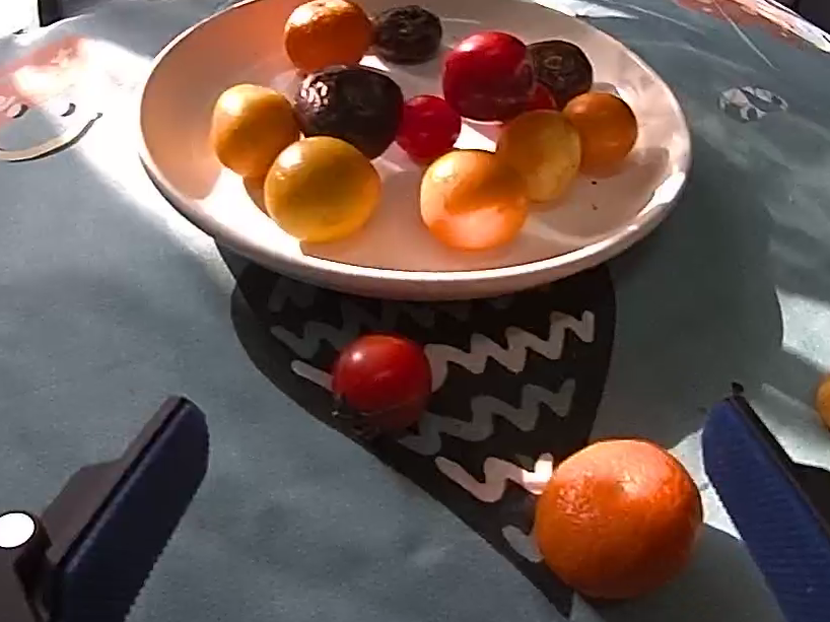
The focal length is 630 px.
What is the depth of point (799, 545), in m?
0.072
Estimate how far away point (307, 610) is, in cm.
13.8
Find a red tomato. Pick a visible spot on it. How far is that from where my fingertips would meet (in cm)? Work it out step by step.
Where the fingertips would meet: pixel (452, 387), depth ≈ 13.1 cm
Red tomato: pixel (382, 381), depth ≈ 17.3 cm
Ahead = object depth - fingertip depth = 17.3 - 13.1 = 4.2 cm
Right of the fingertips ≈ -2.0 cm
Down from the fingertips ≈ 1.0 cm
Straight-line distance = √(ahead² + right² + down²) = √(4.2² + (-2.0)² + 1.0²) = 4.8 cm
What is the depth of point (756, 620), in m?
0.140
